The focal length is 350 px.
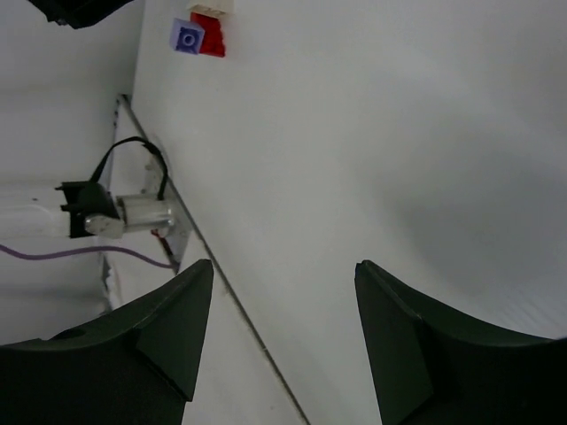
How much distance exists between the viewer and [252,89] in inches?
16.13

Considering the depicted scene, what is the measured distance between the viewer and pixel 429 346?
0.075 meters

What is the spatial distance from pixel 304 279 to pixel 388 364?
274 mm

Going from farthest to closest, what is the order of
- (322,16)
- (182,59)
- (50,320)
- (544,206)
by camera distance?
1. (50,320)
2. (182,59)
3. (322,16)
4. (544,206)

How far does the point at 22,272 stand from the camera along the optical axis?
3.382 feet

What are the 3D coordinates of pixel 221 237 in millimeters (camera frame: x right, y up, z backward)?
(-97, -30, -500)

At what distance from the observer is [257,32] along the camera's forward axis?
15.38 inches

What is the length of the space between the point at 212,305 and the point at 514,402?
0.521 meters

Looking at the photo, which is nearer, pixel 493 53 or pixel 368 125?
pixel 493 53

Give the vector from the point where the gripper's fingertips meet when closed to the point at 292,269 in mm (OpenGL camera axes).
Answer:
(6, -37, -241)

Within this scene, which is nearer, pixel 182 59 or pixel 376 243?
pixel 376 243

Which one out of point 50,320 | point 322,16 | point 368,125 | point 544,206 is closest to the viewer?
point 544,206

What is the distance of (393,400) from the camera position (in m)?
0.098

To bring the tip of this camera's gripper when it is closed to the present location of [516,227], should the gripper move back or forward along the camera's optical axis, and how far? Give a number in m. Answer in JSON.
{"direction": "forward", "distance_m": 0.068}

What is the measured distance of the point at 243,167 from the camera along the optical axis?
0.441 metres

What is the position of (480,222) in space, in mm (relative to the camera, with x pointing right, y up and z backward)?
(128, -4, -233)

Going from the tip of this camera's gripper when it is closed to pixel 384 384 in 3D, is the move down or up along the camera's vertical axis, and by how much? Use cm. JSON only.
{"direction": "down", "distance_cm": 3.1}

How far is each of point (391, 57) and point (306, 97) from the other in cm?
9.8

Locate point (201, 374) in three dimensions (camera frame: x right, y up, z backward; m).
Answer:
(-0.154, -0.275, -0.602)

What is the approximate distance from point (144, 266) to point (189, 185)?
299 millimetres

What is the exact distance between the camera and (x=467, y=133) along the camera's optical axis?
0.767ft

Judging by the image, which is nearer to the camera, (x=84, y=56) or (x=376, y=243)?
(x=376, y=243)

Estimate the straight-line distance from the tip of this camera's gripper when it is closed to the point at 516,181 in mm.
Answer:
164

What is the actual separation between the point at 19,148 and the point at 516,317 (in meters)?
0.944

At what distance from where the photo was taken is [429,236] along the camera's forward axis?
0.861ft

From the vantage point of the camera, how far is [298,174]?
366 millimetres

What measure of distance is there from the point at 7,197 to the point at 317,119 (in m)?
0.444
